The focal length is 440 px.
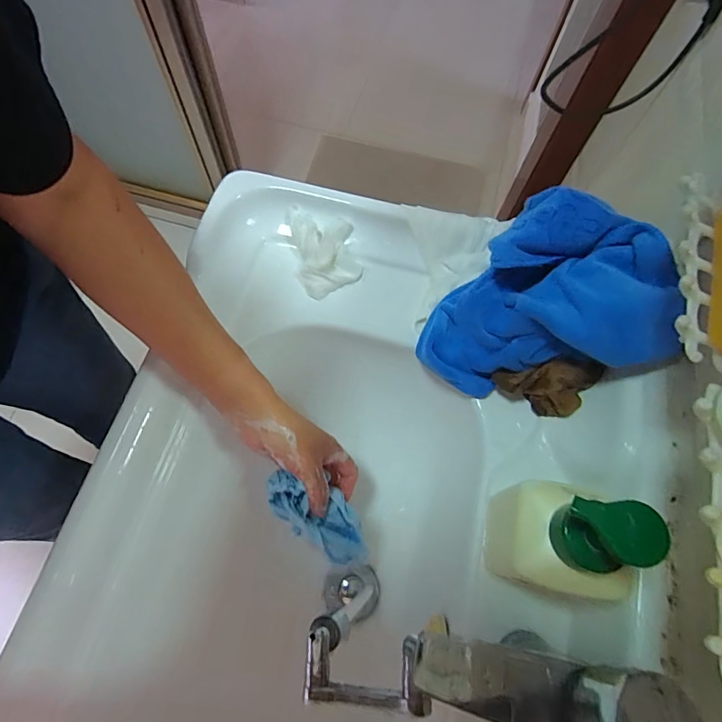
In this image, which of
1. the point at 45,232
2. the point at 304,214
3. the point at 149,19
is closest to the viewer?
the point at 45,232

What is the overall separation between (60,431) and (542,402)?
2.312 ft

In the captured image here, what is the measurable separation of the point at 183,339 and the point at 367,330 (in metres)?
0.201

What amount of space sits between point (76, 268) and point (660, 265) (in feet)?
1.538

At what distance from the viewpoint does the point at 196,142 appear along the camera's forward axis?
1155 millimetres

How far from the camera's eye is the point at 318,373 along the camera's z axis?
54.0 centimetres

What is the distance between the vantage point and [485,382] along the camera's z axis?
0.460 meters

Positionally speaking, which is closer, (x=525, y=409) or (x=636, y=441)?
(x=636, y=441)

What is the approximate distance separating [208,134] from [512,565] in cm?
120.9

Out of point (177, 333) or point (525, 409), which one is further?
point (525, 409)

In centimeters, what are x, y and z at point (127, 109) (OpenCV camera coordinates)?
(-62.9, -67.7, 119.7)

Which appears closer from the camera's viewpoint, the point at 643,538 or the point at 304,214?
the point at 643,538

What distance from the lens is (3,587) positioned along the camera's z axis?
44.38 inches

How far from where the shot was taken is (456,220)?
48.7cm

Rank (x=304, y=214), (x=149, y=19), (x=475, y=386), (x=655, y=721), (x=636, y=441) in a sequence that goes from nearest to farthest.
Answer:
(x=655, y=721) < (x=636, y=441) < (x=475, y=386) < (x=304, y=214) < (x=149, y=19)

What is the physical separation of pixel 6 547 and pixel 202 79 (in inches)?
49.77

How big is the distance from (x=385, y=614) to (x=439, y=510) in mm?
130

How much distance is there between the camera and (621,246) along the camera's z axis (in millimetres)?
388

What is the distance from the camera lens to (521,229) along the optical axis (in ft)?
1.298

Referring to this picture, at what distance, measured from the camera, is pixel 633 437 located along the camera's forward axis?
0.394 metres

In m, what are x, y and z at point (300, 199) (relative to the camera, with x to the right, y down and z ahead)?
(-0.070, -0.184, 0.508)

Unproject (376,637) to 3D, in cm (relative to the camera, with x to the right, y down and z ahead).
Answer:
(1.7, 30.4, 48.9)

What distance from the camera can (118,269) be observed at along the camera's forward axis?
34.4 cm
